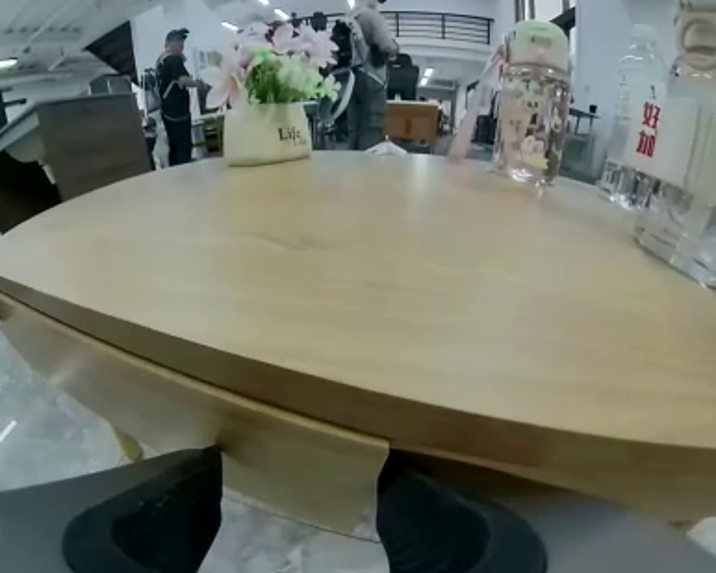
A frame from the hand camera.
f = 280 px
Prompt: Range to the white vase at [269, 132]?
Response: Around 32.7 centimeters.

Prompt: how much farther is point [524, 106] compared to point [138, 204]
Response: About 9.6 centimeters.

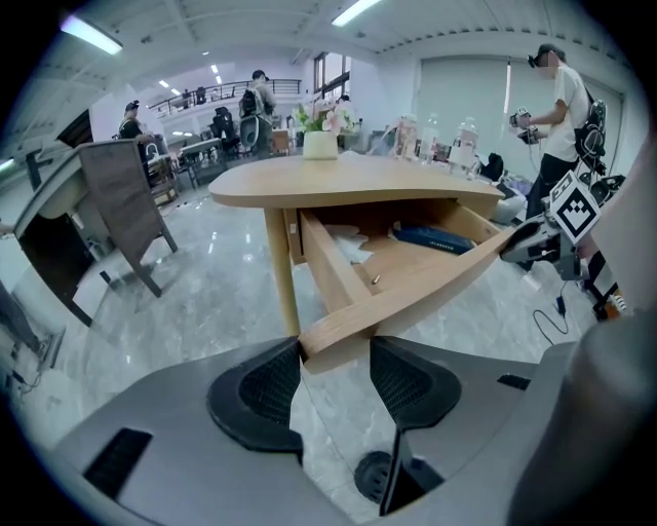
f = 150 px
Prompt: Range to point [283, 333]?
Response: Around 47.7 centimeters.

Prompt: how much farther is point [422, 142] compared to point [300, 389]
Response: About 15.9 centimeters.

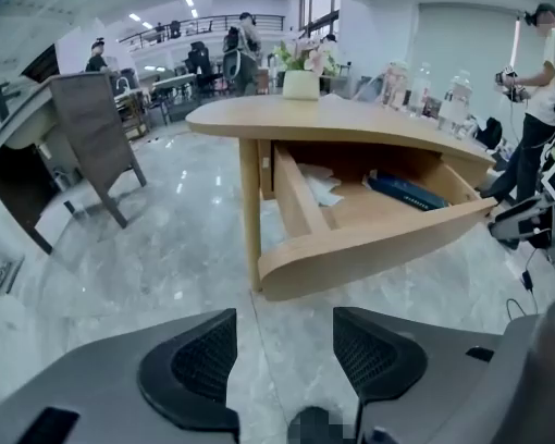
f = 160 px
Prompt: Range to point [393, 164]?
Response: Around 31.9 centimeters.

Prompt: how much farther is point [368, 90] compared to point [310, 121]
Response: About 209.4 centimeters.

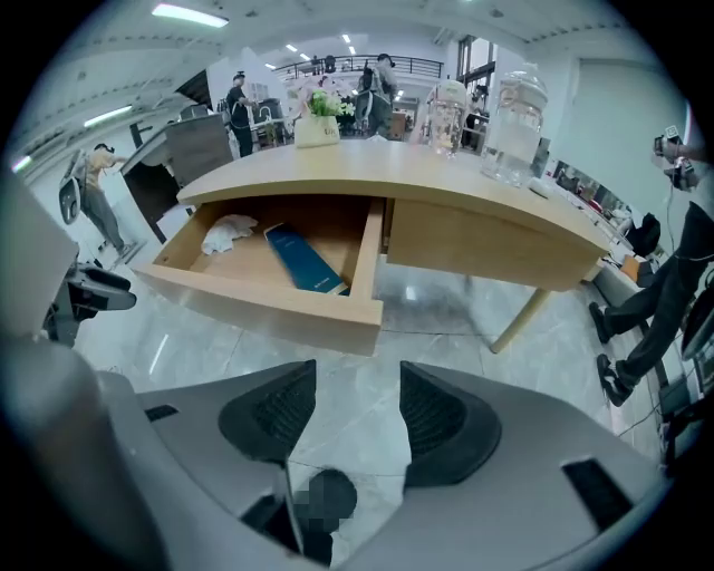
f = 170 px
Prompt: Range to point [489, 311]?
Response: Around 55.2 centimeters.

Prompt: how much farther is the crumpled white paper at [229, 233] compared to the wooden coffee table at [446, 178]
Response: About 9.9 centimeters.

